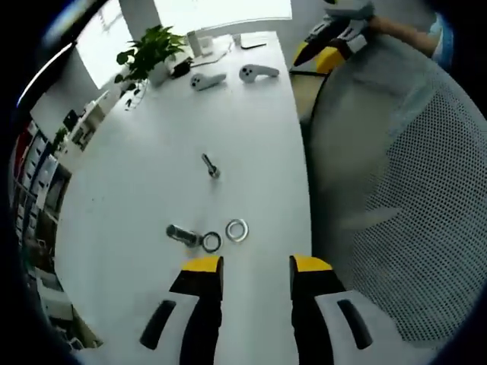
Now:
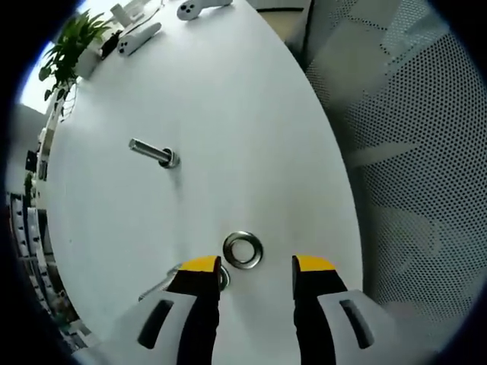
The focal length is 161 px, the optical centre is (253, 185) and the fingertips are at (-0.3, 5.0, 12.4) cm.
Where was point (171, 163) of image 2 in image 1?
[214, 174]
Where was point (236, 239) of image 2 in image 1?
[235, 223]
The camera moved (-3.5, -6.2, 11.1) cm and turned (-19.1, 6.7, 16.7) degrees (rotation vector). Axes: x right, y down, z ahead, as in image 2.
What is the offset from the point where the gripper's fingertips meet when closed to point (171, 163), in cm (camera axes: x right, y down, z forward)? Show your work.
Same point in image 1: (214, 174)
Lens distortion: too large to triangulate
Depth ~ 14.5 cm
Right of the camera ~ -8.2 cm
Down from the camera ~ -2.1 cm
Offset = (right, down, depth) - fingertips = (-8.2, -2.1, 14.5) - (-0.3, 5.0, 12.4) = (-7.9, -7.1, 2.1) cm
Between the fingers? no
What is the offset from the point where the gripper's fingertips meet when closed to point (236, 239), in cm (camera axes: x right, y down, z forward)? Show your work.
Same point in image 1: (235, 223)
Lens distortion: small
Corrected for the turn = (235, 223) rotated by (19.1, -6.7, -16.7) degrees = (220, 176)
Parallax in y = 176 - 239 = -63 px
Pixels from centre = 176 - 185 = -9 px
Depth = (focal length * move down - pixels from centre * move ahead) / parallax = (161 * (-6.2) - (-9) * 11.1) / (-63) = (-998.2 - (-99.9)) / (-63) = -898.3 / (-63) = 14.3 cm
Right of the camera ~ -1.6 cm
Down from the camera ~ 5.0 cm
Offset = (right, down, depth) - fingertips = (-1.6, 5.0, 14.3) - (-0.3, 5.0, 12.4) = (-1.3, 0.0, 1.9) cm
Between the fingers? no
